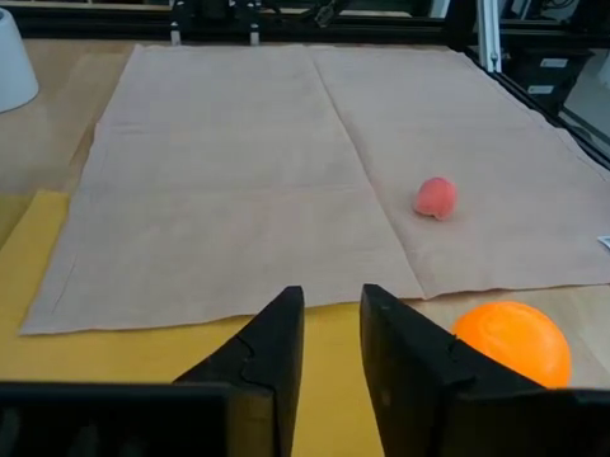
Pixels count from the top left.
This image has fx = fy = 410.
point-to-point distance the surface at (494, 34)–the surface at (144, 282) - 56.4 centimetres
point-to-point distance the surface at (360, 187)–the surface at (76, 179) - 22.4 centimetres
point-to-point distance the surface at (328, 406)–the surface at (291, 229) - 12.9 centimetres
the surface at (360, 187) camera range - 33.5 centimetres
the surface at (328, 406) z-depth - 19.6 centimetres
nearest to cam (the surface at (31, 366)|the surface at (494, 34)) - the surface at (31, 366)
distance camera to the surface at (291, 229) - 29.0 centimetres
